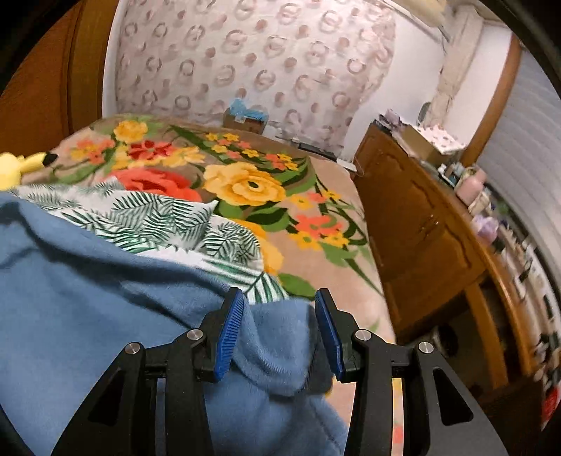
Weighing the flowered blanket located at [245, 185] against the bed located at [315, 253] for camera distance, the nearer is the bed.
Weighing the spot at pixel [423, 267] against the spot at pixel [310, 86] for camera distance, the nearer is the spot at pixel [423, 267].
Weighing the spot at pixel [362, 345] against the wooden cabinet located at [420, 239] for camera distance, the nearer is the spot at pixel [362, 345].
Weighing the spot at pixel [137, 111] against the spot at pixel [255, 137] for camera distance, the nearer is the spot at pixel [255, 137].
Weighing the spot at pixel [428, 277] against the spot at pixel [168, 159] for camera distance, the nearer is the spot at pixel [168, 159].
